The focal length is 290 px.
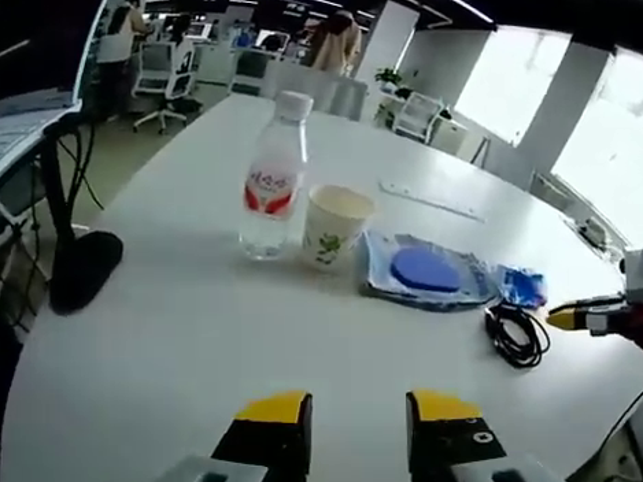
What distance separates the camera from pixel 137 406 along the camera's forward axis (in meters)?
0.15

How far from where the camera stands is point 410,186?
636 mm

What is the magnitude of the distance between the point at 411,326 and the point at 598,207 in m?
2.84

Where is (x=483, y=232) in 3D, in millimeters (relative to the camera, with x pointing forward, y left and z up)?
(573, -357, 26)

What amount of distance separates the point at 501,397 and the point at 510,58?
455.6cm

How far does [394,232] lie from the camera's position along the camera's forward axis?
0.45 m

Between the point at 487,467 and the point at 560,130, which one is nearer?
the point at 487,467

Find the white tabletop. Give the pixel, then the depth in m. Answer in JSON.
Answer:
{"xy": [187, 338], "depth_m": 0.214}

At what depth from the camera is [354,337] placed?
26.3 centimetres

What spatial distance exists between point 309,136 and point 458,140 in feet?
10.55

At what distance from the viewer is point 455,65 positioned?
397.0cm

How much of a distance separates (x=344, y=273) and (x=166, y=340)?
0.21 meters

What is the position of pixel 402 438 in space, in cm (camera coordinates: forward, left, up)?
(18.6, -6.1, -15.9)

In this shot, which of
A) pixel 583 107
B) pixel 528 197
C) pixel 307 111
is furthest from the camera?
pixel 583 107

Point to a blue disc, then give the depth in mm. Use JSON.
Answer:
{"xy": [425, 271], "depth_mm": 362}

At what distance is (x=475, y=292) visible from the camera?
362 millimetres

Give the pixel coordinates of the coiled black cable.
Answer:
(516, 332)

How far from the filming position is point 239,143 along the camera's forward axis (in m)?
0.57

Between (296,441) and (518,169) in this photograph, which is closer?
(296,441)

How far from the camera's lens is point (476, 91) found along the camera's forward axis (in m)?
3.54
